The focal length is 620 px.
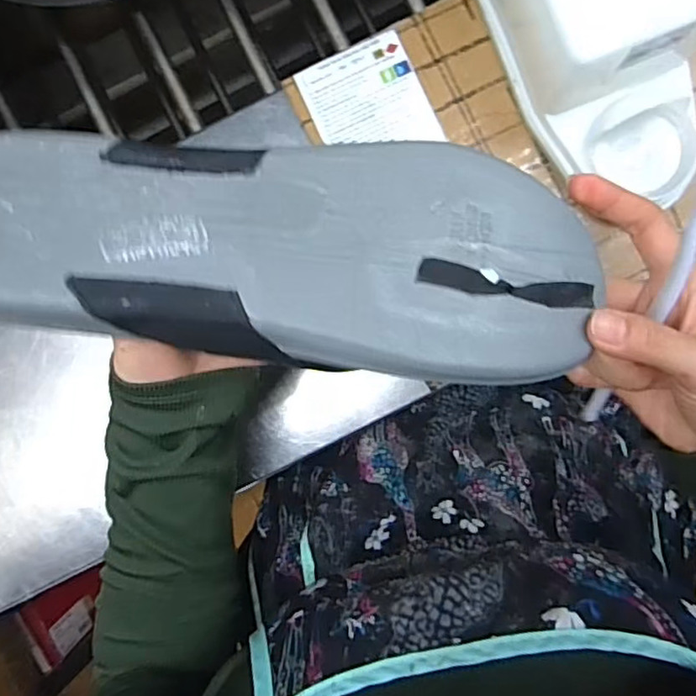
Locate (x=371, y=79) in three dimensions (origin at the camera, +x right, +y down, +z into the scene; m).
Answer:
(0.016, -0.182, 0.412)

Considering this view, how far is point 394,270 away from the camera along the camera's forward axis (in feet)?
0.818

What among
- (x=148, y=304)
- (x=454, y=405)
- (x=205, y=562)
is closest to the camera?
(x=148, y=304)

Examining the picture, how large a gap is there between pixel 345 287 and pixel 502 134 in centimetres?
22.5

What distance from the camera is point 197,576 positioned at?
1.169 feet

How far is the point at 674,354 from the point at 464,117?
0.757 ft

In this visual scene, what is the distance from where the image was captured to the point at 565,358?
10.04 inches

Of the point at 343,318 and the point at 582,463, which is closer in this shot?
the point at 343,318

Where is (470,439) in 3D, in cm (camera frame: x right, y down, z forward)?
(8.9, 6.6, 44.3)

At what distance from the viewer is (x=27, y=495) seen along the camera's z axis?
44.7cm

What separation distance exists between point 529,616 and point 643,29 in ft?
0.953

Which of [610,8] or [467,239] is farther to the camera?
[610,8]

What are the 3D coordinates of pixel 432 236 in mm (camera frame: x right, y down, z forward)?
(36, -46, 253)

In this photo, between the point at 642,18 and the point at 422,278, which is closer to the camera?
the point at 422,278

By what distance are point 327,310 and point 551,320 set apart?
0.094m

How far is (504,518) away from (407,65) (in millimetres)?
309

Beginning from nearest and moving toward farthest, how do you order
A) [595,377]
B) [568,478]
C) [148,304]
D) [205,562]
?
[148,304] < [595,377] < [205,562] < [568,478]

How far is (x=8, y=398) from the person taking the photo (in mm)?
447

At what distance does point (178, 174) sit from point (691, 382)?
22.9 cm

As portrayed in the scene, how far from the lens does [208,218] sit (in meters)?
0.247

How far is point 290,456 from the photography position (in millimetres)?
431

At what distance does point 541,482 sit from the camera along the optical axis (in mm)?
411

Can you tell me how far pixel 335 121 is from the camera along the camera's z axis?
0.414m
